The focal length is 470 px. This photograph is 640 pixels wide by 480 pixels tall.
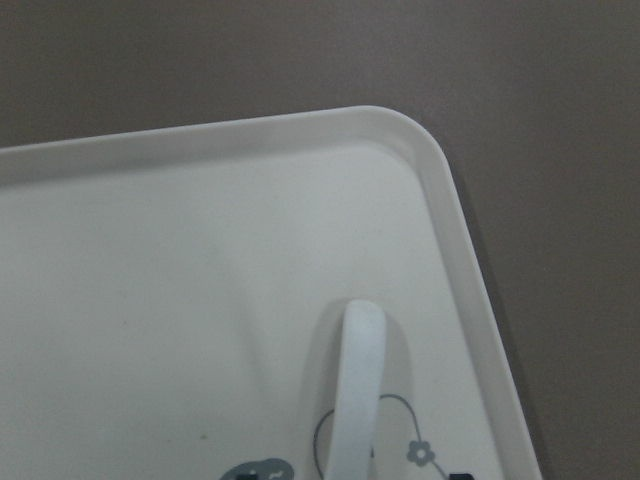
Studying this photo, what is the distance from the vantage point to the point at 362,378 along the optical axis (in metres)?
0.18

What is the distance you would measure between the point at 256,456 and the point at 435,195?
0.13m

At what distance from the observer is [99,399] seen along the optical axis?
0.559ft

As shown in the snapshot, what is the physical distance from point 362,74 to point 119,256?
0.454 ft

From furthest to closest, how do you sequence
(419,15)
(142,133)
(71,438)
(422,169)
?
(419,15) > (422,169) > (142,133) > (71,438)

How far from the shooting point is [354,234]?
20.0 cm

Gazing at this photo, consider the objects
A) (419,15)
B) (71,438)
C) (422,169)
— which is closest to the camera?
(71,438)

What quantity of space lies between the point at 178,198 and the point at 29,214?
58mm

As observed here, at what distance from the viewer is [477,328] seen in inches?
7.56

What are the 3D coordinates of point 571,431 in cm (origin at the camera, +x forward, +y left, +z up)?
(19.3, -10.4, -7.9)

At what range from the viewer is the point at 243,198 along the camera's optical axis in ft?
0.65

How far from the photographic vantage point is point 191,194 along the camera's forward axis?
19.5 cm

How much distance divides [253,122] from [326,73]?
50mm

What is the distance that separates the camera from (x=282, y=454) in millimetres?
174

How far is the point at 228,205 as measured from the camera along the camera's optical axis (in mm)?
196

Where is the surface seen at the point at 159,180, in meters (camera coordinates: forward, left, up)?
(0.195, 0.068, 0.026)

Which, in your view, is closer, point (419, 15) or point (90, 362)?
point (90, 362)

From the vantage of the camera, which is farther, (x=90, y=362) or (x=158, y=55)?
(x=158, y=55)

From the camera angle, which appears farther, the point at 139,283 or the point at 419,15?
the point at 419,15

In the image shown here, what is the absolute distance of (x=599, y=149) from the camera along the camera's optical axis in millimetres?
232

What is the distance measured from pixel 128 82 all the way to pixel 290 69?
7.3 cm

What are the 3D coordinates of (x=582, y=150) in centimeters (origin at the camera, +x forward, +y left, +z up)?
(23.1, -13.0, 4.6)

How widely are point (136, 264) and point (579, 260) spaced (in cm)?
19.5
